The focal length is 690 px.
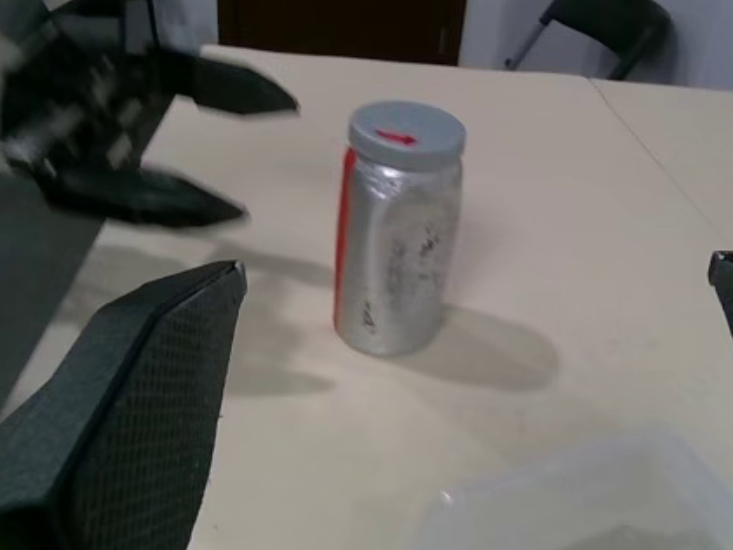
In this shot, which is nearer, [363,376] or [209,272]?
[209,272]

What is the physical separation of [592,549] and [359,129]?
18.3 centimetres

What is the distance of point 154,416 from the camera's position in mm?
73

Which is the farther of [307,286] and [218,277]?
[307,286]

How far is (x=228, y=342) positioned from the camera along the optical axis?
10.0 centimetres

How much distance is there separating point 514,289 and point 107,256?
21.7cm

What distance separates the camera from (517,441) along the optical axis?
0.29 metres

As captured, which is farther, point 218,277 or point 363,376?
point 363,376

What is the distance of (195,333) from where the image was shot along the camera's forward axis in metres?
0.09

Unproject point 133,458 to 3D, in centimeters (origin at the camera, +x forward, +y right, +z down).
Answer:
(6.9, -2.2, 1.7)

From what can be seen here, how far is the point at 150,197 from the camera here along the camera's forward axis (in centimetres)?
28.2

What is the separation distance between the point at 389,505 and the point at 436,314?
0.10 metres

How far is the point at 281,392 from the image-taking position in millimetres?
309

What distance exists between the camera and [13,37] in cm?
25.2

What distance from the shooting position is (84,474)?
6.1 cm

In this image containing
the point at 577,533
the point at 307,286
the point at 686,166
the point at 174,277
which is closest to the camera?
the point at 174,277

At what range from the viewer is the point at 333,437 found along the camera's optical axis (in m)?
0.29

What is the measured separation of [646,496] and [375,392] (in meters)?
0.12

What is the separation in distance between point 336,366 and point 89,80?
0.16 metres

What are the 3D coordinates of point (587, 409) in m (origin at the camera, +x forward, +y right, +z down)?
(0.307, 0.100, 0.061)

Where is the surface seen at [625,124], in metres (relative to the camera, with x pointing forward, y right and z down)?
(0.594, 0.236, -0.137)

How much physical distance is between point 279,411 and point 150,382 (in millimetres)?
234

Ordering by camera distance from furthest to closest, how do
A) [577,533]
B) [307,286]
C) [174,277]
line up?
[307,286] → [577,533] → [174,277]
